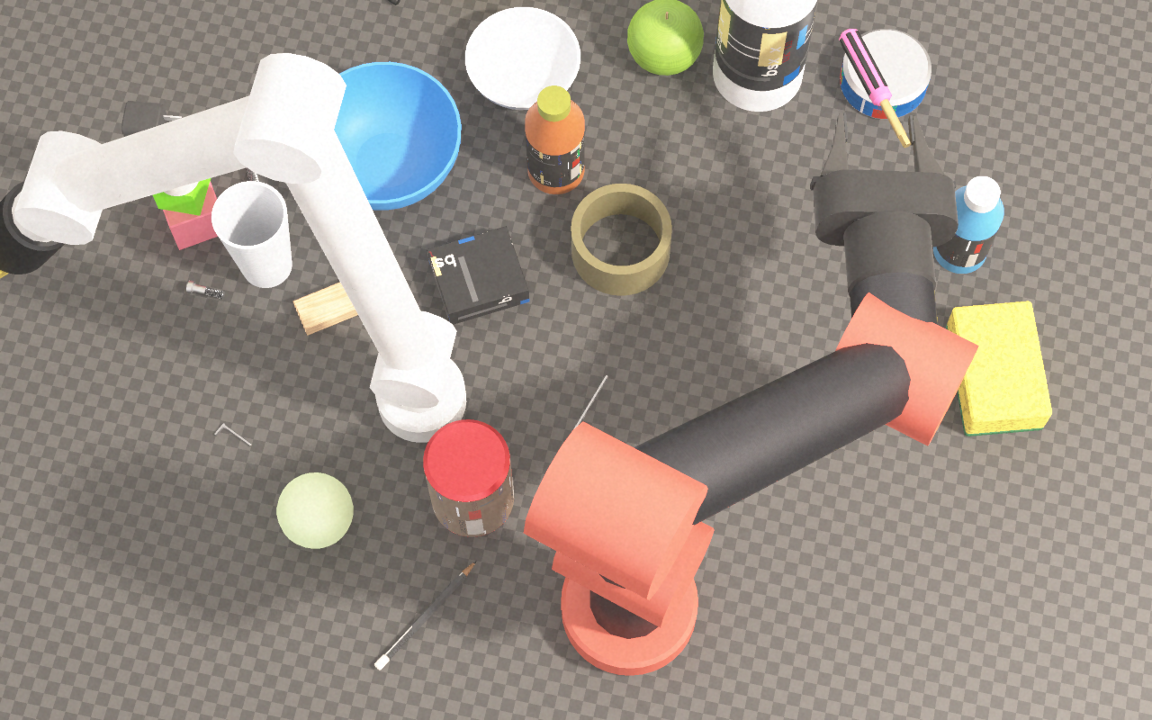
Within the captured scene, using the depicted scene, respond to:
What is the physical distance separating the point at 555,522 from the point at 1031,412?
23.48 inches

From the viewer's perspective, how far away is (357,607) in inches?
70.58

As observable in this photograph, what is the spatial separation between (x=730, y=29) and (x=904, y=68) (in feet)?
0.638

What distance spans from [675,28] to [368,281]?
20.09 inches

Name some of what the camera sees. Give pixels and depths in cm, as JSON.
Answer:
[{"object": "cup", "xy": [253, 225], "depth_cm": 188.8}]

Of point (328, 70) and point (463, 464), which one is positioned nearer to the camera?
point (328, 70)

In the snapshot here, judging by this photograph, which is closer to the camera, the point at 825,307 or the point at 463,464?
the point at 463,464

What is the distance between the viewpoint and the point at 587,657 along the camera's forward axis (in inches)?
69.17

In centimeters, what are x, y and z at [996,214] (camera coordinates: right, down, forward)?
(37.7, -13.0, 182.5)

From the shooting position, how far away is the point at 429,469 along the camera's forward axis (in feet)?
5.656

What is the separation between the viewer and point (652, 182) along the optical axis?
1947 millimetres

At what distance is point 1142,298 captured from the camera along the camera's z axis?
6.231ft

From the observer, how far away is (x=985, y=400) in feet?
5.967

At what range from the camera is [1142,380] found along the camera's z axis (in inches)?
73.57

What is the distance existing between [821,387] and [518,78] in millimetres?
585

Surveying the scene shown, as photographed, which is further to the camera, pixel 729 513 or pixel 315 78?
pixel 729 513

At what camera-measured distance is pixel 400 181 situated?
76.54 inches

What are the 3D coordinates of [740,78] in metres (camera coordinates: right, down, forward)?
(0.155, -0.266, 1.927)
